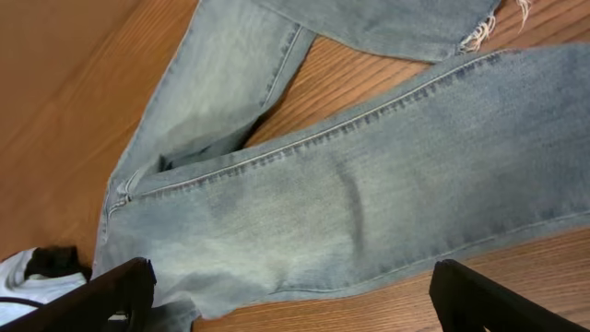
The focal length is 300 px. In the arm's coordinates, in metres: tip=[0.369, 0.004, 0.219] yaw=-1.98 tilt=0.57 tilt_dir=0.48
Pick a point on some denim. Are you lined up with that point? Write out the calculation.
Denim: pixel (370, 184)
Where the gripper would land: (394, 185)
Error right in the picture ≈ -0.023 m
Error up in the picture ≈ -0.001 m
Picture right, in the arm's axes = (cos(yaw), sin(yaw)) = (cos(-1.98), sin(-1.98)) = (-0.398, -0.917)
Picture up, in the arm's axes = (-sin(yaw), cos(yaw)) = (0.917, -0.398)
Move = error right × picture right + error up × picture up = -0.023 × (-0.398, -0.917) + (-0.001) × (0.917, -0.398) = (0.008, 0.021) m
Goal = tip + move = (0.369, 0.004) + (0.008, 0.021) = (0.377, 0.025) m
Length of the move = √(0.008² + 0.021²) = 0.022 m
Lined up (within 0.02 m)? 0.022 ≥ 0.02, so no
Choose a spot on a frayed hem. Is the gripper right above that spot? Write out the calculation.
Frayed hem: pixel (479, 33)
Where the gripper would land: (394, 185)
Error right in the picture ≈ 0.066 m
Error up in the picture ≈ 0.137 m
Picture right, in the arm's axes = (cos(yaw), sin(yaw)) = (cos(-1.98), sin(-1.98)) = (-0.398, -0.917)
Picture up, in the arm's axes = (-sin(yaw), cos(yaw)) = (0.917, -0.398)
Move = error right × picture right + error up × picture up = 0.066 × (-0.398, -0.917) + 0.137 × (0.917, -0.398) = (0.099, -0.115) m
Goal = tip + move = (0.369, 0.004) + (0.099, -0.115) = (0.468, -0.111) m
Length of the move = √(0.099² + (-0.115)²) = 0.152 m
Lined up (within 0.02 m)? 0.152 ≥ 0.02, so no
